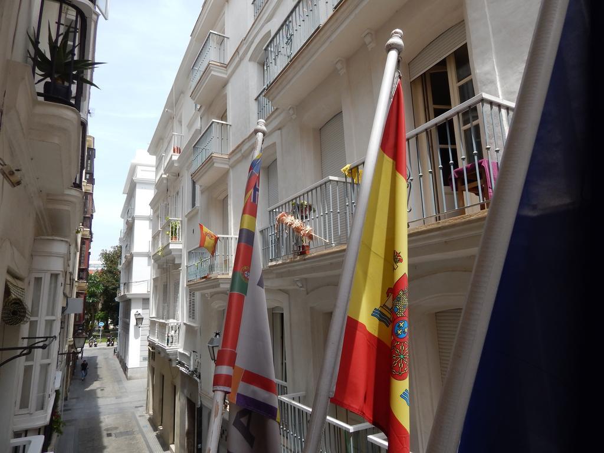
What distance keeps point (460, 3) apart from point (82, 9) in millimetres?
4714

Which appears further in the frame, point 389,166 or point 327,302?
point 327,302

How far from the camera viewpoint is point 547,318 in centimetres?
103

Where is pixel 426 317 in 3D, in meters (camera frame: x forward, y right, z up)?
(5.17, 1.62, -1.18)

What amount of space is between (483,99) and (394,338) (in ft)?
7.99

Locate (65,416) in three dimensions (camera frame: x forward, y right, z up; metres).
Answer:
(18.98, -11.28, -9.06)

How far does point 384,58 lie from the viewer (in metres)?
6.05

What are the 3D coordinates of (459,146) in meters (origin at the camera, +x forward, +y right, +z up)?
(4.72, 1.86, 0.95)

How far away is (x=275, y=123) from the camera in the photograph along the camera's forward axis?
9.26 metres

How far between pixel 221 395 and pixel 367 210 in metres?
1.62

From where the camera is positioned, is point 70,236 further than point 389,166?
Yes

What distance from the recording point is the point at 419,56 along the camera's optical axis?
564 centimetres

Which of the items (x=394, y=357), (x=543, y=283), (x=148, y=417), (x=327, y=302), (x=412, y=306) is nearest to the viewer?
(x=543, y=283)

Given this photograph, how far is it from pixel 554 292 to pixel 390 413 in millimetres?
1405

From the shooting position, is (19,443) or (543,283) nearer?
(543,283)

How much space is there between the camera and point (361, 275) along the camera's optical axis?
89.8 inches

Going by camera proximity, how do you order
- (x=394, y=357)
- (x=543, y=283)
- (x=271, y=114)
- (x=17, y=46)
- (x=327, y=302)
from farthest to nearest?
(x=271, y=114)
(x=327, y=302)
(x=17, y=46)
(x=394, y=357)
(x=543, y=283)

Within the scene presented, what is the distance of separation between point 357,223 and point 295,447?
234 inches

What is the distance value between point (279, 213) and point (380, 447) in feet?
13.4

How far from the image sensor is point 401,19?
18.3ft

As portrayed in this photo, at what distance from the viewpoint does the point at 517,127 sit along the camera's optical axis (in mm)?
1107

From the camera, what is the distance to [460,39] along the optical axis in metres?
5.06

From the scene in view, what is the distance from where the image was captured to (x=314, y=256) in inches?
223
